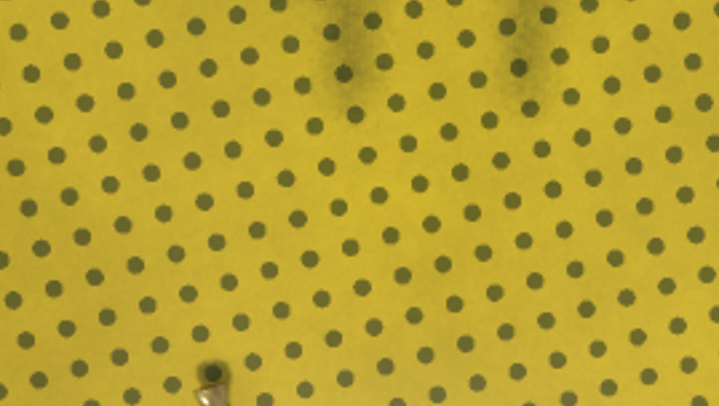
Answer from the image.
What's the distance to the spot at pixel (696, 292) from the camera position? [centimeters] The camera is 19.8 cm from the spot at pixel (696, 292).
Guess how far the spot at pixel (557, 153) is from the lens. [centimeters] I'd estimate 19.6 cm.
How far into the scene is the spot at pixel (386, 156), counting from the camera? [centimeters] Roughly 19.8 cm from the viewpoint.
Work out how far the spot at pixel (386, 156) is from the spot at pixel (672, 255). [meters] About 0.060 m apart.
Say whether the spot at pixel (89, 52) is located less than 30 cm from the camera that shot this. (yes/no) Yes
